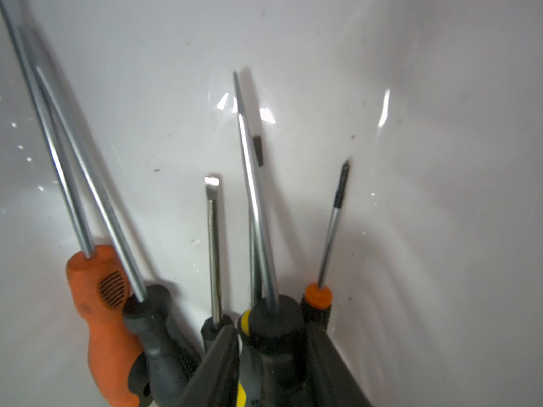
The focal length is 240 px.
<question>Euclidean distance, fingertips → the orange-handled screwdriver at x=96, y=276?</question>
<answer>3.2 inches</answer>
